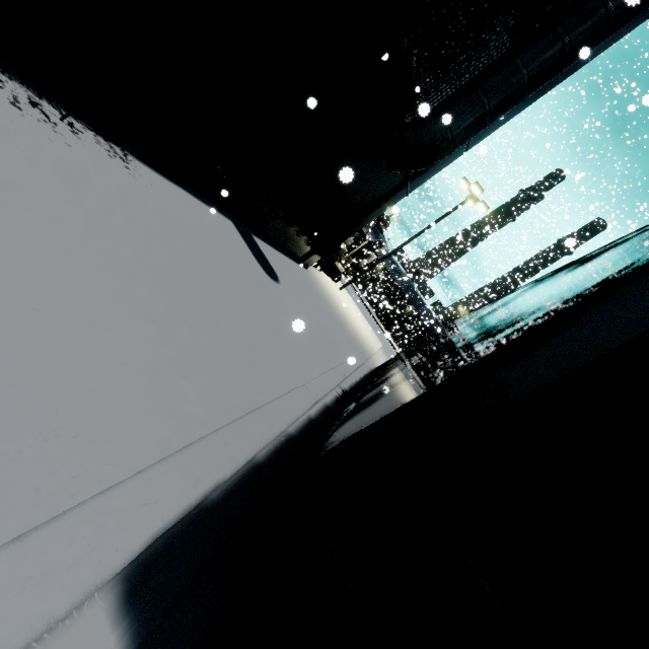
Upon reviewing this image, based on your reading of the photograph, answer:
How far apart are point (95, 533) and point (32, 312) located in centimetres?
134

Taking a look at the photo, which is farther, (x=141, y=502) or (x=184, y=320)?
(x=184, y=320)

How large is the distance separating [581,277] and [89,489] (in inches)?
120

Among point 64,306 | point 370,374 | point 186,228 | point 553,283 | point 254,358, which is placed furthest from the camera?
point 370,374

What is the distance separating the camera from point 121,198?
12.2ft

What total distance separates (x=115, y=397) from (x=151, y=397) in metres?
0.28

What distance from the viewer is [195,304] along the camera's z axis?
3.74 m

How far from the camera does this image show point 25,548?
4.34 ft

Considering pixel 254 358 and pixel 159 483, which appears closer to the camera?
pixel 159 483

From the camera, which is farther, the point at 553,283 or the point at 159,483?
the point at 553,283

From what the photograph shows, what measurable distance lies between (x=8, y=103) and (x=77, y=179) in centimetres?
79

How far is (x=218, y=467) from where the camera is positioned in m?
2.49

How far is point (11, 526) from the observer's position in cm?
135

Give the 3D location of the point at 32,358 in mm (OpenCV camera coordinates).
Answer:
(-1633, 190, 1817)

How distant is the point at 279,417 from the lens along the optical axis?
379cm

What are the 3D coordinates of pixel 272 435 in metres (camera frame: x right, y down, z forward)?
(-0.55, 1.18, 3.44)

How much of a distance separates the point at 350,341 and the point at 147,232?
30.0ft

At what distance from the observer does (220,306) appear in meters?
4.29

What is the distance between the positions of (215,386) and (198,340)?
561 mm

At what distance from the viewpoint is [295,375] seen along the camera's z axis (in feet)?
16.9

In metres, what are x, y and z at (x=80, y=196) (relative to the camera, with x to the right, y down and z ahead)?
(-2.32, -1.22, 3.09)

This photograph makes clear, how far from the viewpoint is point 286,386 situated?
4602 millimetres

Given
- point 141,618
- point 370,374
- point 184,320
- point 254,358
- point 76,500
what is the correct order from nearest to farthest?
point 76,500, point 141,618, point 184,320, point 254,358, point 370,374
